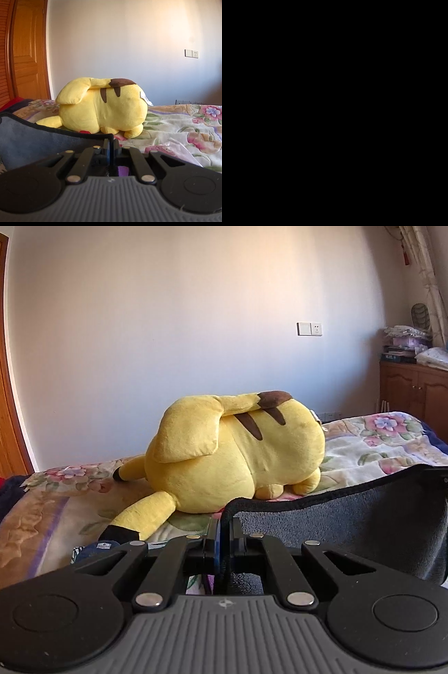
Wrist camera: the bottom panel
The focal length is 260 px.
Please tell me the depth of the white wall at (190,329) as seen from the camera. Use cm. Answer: ~128.9 cm.
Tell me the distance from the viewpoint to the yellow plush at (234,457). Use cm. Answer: ~47.1 cm.
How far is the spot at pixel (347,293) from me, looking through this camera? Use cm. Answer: ~130.5 cm.
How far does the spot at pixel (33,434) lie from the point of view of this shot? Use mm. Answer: ~1317 mm.
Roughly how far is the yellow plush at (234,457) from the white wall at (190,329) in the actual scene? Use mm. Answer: ~1079 mm.
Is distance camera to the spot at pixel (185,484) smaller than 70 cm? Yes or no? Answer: Yes.
